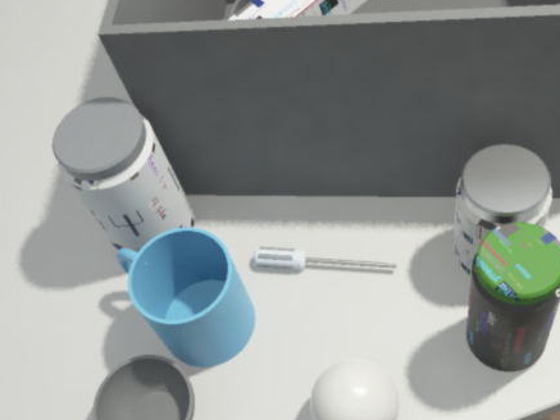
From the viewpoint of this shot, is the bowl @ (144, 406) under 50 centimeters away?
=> no
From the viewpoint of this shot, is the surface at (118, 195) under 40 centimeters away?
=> no
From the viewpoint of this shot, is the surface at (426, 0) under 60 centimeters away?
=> no
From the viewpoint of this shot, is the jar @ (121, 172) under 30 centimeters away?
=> no
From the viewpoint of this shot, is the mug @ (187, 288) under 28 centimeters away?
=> no
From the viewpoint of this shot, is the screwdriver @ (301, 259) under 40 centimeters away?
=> no
